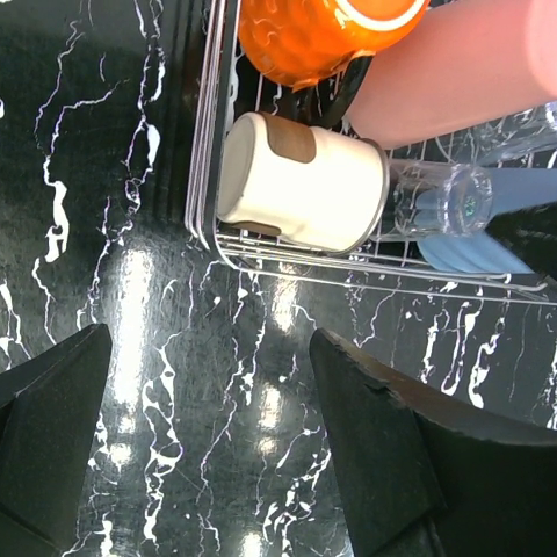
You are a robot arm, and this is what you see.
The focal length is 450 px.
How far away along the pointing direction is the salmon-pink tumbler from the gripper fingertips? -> 15.7 centimeters forward.
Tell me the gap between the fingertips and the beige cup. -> It measures 13.5 centimeters.
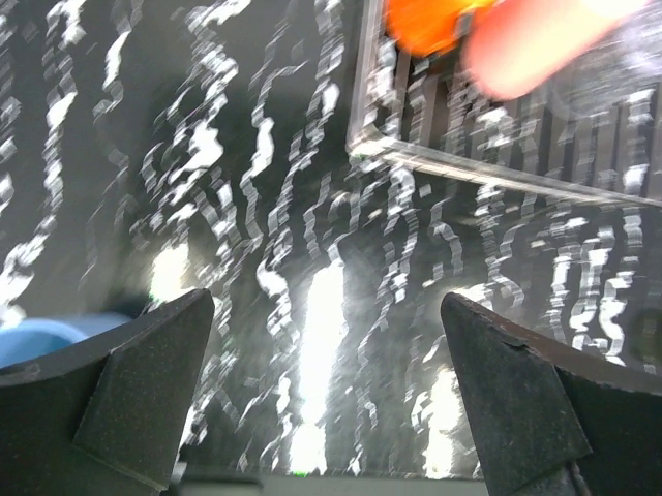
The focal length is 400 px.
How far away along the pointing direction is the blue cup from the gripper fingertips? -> 3.6 centimeters forward.
